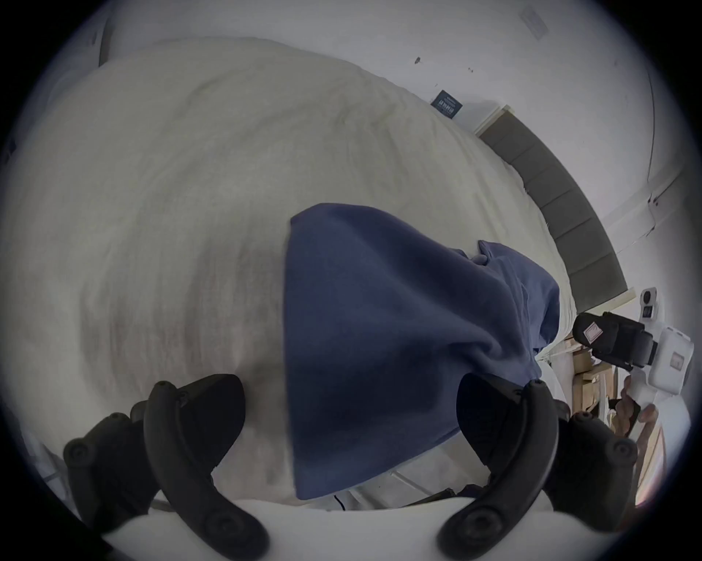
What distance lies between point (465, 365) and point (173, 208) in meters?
0.221

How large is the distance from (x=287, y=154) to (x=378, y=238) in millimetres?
104

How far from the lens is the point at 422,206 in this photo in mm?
207

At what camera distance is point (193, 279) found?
0.088 meters

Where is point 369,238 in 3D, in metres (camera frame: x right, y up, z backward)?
(0.012, 0.030, -0.143)

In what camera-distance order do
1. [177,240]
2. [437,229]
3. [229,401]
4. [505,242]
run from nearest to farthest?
[229,401], [177,240], [437,229], [505,242]

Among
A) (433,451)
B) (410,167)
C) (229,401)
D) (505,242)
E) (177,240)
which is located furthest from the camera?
(505,242)

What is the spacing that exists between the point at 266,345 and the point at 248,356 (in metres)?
0.011

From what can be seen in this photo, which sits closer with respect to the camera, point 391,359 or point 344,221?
point 391,359

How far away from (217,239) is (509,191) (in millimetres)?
824

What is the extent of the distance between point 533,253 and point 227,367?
667mm

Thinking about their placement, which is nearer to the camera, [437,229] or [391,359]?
[391,359]

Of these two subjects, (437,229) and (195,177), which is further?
(437,229)

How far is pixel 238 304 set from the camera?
9.6 centimetres

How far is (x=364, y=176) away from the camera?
0.180m

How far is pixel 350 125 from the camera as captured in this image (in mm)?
211

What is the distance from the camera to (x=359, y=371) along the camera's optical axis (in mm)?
102

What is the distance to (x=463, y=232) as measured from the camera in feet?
0.772

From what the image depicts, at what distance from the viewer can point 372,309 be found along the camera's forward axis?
0.116 metres

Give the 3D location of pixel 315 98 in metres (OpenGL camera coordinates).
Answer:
(-0.049, 0.248, -0.208)

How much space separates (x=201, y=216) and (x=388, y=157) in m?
0.209

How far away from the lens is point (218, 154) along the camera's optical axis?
0.117 metres

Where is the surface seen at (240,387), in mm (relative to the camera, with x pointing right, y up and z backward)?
(-52, -50, -81)
